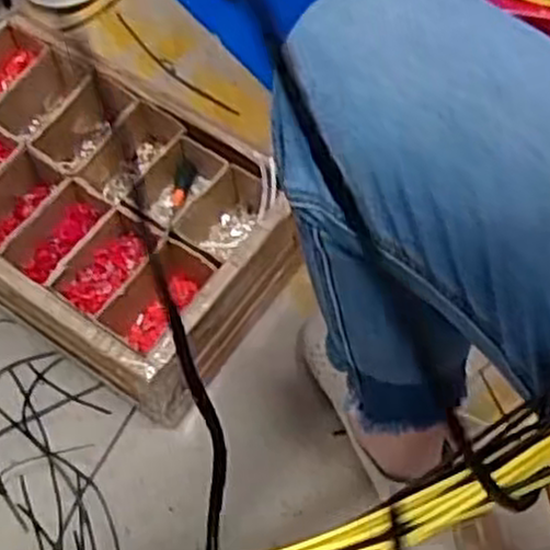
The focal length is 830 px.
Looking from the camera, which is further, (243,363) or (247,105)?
(247,105)

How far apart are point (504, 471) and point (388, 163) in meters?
0.159

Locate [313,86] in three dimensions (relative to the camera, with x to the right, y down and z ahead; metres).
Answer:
(0.020, -0.096, 0.435)

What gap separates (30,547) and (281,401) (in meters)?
0.273

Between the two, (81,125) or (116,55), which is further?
(116,55)

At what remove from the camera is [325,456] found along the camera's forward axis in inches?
30.71

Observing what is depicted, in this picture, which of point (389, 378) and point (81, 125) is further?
point (81, 125)

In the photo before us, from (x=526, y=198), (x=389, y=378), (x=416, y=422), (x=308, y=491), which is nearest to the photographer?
(x=526, y=198)

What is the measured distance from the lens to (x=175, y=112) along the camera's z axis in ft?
2.698

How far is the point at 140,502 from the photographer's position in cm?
75.1

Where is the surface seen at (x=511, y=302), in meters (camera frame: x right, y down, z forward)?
(0.122, 0.015, 0.430)

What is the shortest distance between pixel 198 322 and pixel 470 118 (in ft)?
1.214

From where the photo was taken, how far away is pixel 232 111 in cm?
96.7

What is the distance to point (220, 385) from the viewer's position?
81.6cm

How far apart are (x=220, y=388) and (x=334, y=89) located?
0.446m

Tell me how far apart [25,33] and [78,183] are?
186 millimetres

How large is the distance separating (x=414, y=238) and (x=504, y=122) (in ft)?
0.242

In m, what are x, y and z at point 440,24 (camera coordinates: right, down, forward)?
(0.082, -0.124, 0.427)

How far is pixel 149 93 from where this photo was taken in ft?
2.703

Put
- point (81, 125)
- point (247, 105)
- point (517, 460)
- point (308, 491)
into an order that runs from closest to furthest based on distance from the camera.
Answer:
point (517, 460) → point (308, 491) → point (81, 125) → point (247, 105)

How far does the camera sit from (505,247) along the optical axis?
41.9cm

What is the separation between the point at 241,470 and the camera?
77.1 cm

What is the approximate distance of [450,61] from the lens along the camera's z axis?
1.362 feet
